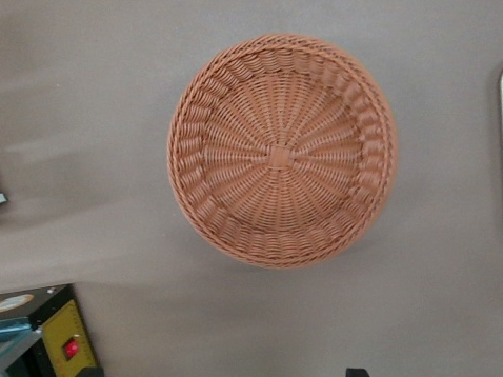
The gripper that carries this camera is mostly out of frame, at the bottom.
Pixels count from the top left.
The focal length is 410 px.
Question: Using the camera on my hand, how far up or down is the round reddish-brown wicker basket @ (282, 133) from where I point? Answer in a sentence.
Answer: Looking through the wrist camera, the vertical separation between the gripper's forward line and the round reddish-brown wicker basket @ (282, 133) is 5.3 inches up.

Question: Sideways adjustment for the round reddish-brown wicker basket @ (282, 133)? Answer in a sentence.
Answer: Centering the tool tip on the round reddish-brown wicker basket @ (282, 133) calls for a sideways translation of 1.8 inches right.

Question: How far does the hand have to reach forward to get level with the round reddish-brown wicker basket @ (282, 133)? Answer in a sentence.
Answer: The along-axis distance from the fingertips to the round reddish-brown wicker basket @ (282, 133) works out to 16.4 inches.

